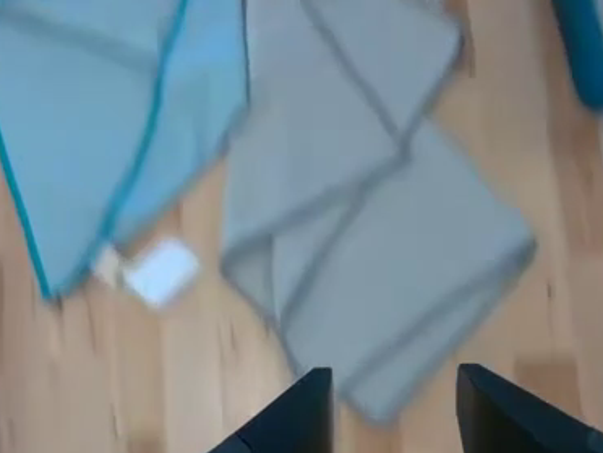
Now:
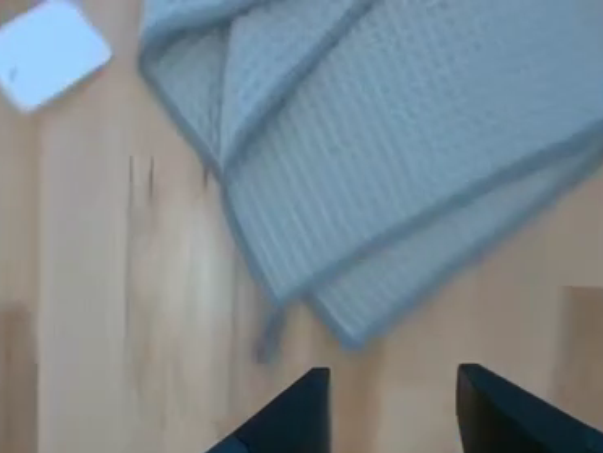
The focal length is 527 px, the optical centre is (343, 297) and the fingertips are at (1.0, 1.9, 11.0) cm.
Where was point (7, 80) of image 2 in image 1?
[141, 292]
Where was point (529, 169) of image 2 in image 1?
[470, 292]
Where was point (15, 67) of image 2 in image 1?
[146, 284]
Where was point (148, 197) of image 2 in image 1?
[232, 346]
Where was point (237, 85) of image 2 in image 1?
[280, 271]
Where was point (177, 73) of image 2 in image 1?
[244, 271]
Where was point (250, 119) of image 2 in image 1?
[292, 285]
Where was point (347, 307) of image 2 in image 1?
[371, 398]
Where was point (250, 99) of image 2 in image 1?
[290, 274]
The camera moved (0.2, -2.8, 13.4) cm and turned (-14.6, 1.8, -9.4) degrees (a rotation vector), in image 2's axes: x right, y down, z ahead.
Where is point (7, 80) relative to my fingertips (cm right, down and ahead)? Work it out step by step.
Match in image 1: (141, 292)
Lens distortion: small
Without the rotation = (141, 292) rotated by (14.6, -1.8, 9.4) degrees = (127, 117)
Parallax in x = 127 - 7 = 120 px
Pixels from centre = 127 - 343 = -216 px
Depth = (focal length * move right - pixels from centre * move ahead) / parallax = (527 * 0.2 - (-216) * 13.4) / 120 = (105.4 - (-2894.4)) / 120 = 2999.8 / 120 = 25.0 cm
Right of the camera: about -16.2 cm
Down from the camera: about -10.4 cm
Offset = (right, down, depth) - fingertips = (-16.2, -10.4, 25.0) - (1.0, 1.9, 11.0) = (-17.2, -12.3, 14.0) cm
Is that point where the fingertips would close? no
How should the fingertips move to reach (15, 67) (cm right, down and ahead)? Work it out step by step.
Match in image 1: (146, 284)
Lens distortion: small
Without the rotation = (146, 284) rotated by (14.6, -1.8, 9.4) degrees = (133, 109)
Parallax in x = 133 - 15 = 118 px
Pixels from centre = 133 - 343 = -210 px
Depth = (focal length * move right - pixels from centre * move ahead) / parallax = (527 * 0.2 - (-210) * 13.4) / 118 = (105.4 - (-2814)) / 118 = 2919.4 / 118 = 24.7 cm
Right of the camera: about -15.6 cm
Down from the camera: about -10.9 cm
Offset = (right, down, depth) - fingertips = (-15.6, -10.9, 24.7) - (1.0, 1.9, 11.0) = (-16.6, -12.8, 13.7) cm
Is that point where the fingertips would close? no
